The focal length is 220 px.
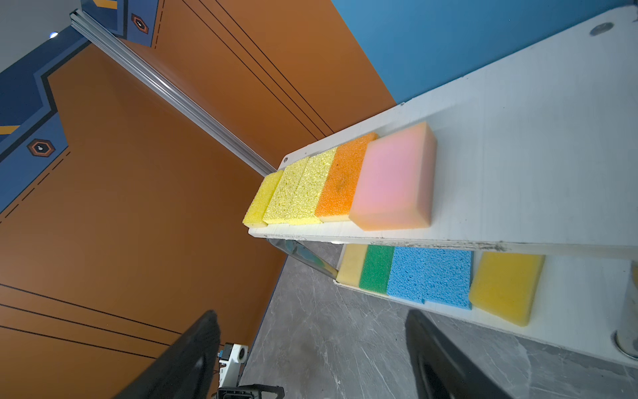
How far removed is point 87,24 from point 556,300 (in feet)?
3.98

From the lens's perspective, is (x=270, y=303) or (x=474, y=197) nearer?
(x=474, y=197)

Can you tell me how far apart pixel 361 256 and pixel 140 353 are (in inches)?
27.79

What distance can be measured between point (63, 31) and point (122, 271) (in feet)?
2.19

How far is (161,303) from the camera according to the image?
70.7cm

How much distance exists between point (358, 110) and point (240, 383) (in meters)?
0.89

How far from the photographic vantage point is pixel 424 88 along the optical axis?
471mm

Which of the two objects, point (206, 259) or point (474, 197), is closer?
point (474, 197)

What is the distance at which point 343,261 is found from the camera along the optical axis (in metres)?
0.59

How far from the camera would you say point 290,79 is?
0.58m

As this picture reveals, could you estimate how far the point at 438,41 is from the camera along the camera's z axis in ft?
1.29

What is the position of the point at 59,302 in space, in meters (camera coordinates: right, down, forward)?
(-0.646, 0.263, 0.572)

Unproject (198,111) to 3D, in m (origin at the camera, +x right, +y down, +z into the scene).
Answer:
(-0.410, -0.277, 0.813)

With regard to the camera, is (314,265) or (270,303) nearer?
(314,265)

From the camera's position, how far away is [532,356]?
1.126ft

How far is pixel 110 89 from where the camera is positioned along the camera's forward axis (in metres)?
0.69

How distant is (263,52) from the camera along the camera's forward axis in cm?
54.0

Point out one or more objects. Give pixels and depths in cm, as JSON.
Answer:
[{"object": "pink sponge", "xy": [392, 180], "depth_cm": 21.3}]
